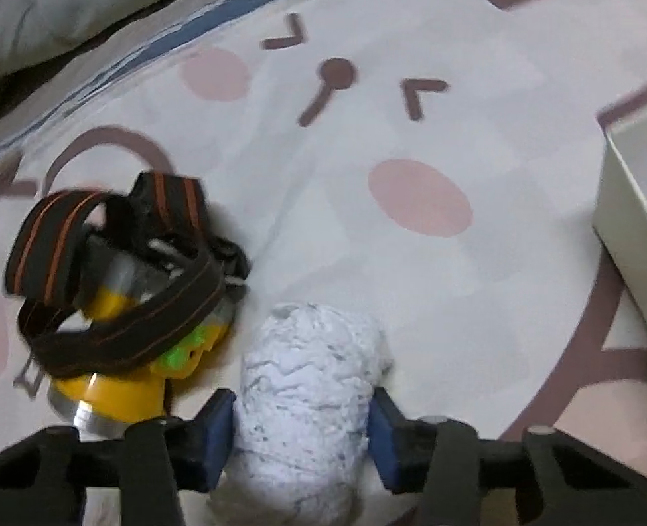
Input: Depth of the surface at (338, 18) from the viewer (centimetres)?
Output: 23.7 centimetres from the camera.
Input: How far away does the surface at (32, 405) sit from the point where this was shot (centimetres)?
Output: Depth: 22.0 centimetres.
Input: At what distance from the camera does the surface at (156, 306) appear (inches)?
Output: I'd say 6.2 inches.
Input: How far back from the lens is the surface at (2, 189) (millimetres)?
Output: 279 millimetres, roughly.
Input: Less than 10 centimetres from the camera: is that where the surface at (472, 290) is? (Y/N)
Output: N
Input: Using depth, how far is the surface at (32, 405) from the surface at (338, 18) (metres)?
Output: About 0.259 metres apart.
